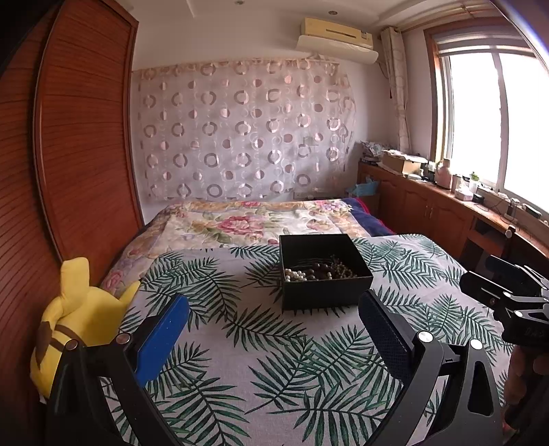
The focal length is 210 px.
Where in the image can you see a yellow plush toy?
[73, 319]

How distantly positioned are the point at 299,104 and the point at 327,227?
1.415m

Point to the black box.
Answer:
[322,274]

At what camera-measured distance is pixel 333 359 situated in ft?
0.684

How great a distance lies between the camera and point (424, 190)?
1.307 m

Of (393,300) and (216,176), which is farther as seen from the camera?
(216,176)

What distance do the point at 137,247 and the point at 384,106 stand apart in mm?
2691

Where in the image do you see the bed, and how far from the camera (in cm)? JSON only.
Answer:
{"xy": [274, 360], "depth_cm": 21.1}

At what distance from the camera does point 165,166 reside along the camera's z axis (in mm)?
1925

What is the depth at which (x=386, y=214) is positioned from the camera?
1807mm

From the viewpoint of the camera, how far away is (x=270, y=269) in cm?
37.8

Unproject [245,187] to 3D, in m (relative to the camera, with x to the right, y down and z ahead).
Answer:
(-0.300, -0.372, 2.163)

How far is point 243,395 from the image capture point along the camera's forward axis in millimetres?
167

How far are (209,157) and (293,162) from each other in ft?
2.806

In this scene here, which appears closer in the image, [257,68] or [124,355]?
[124,355]

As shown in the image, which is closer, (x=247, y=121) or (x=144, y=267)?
(x=144, y=267)

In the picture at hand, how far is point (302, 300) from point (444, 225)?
1438mm

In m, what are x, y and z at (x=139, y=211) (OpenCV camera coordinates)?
(-0.878, -0.082, 1.177)

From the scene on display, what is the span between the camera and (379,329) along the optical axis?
7.9cm

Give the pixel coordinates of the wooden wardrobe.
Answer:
[78, 144]

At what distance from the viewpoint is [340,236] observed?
0.376m

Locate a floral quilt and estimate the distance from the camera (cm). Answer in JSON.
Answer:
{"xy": [240, 223], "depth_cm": 124.7}
